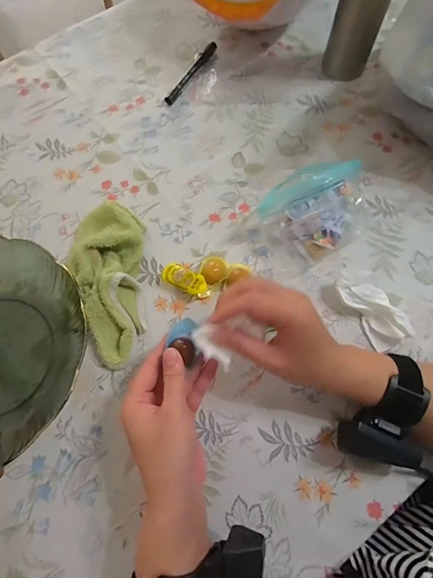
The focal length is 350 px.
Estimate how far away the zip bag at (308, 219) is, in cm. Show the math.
Edge pixels: (256, 211), (357, 211)
Actual size parallel to the image plane ≈ 12.4 cm
Apparent size = 357 - 256 = 101 px
Distance from the camera = focal length * actual size / apparent size = 350 * 12.4 / 101 = 43.0 cm
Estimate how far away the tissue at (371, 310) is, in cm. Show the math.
Edge pixels: (340, 279), (390, 349)
Actual size parallel to the image plane ≈ 9.7 cm
Apparent size = sqrt((390 - 340)^2 + (349 - 279)^2) = 86 px
Distance from the camera = focal length * actual size / apparent size = 350 * 9.7 / 86 = 39.5 cm
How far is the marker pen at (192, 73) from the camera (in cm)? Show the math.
Edge pixels: (215, 43), (166, 104)
Actual size parallel to the image plane ≈ 12.1 cm
Apparent size = sqrt((215 - 166)^2 + (104 - 43)^2) = 78 px
Distance from the camera = focal length * actual size / apparent size = 350 * 12.1 / 78 = 54.3 cm
